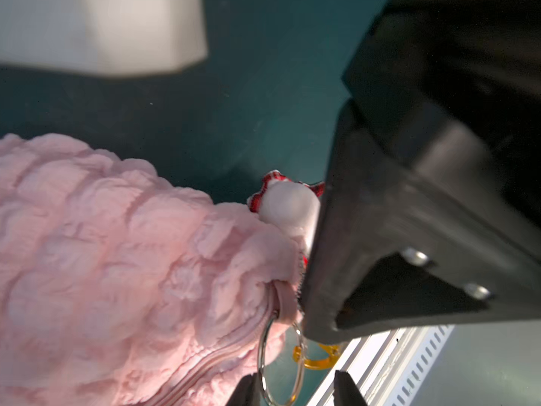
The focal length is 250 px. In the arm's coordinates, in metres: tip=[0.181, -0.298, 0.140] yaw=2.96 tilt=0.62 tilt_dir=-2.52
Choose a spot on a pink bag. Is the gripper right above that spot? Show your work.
Pink bag: at (115, 287)
Going straight down, the gripper lands at: (298, 371)
Gap right in the picture ≈ -0.063 m
Gap up in the picture ≈ 0.027 m
Picture right, in the arm's axes = (cos(yaw), sin(yaw)) = (cos(2.96), sin(2.96)) = (-0.984, 0.181)
Picture up, in the arm's axes = (-sin(yaw), cos(yaw)) = (-0.181, -0.984)
Move = gap right × picture right + gap up × picture up = -0.063 × (-0.984, 0.181) + 0.027 × (-0.181, -0.984) = (0.057, -0.038) m
Target = tip + move = (0.181, -0.298) + (0.057, -0.038) = (0.238, -0.336) m
Length of the move = √(0.057² + (-0.038)²) = 0.069 m
Lined up (within 0.02 m)? 0.069 ≥ 0.02, so no
